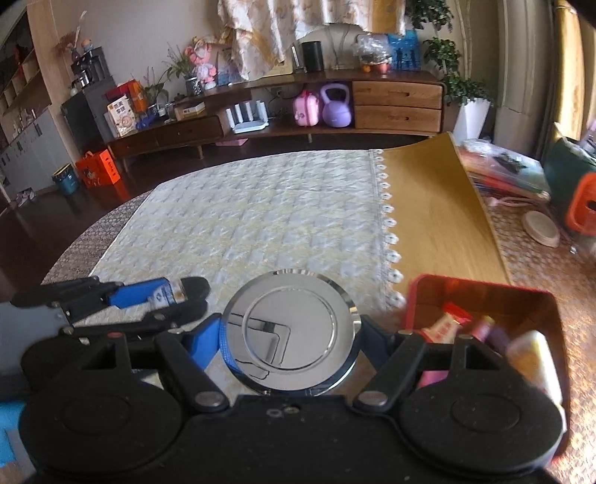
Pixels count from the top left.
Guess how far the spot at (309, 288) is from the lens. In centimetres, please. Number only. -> 13
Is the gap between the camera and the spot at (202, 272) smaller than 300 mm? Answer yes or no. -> No
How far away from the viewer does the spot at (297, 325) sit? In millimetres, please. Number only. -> 120
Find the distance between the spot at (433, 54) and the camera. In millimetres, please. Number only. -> 1123
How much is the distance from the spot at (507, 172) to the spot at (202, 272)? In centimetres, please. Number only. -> 55
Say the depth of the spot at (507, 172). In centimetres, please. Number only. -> 38
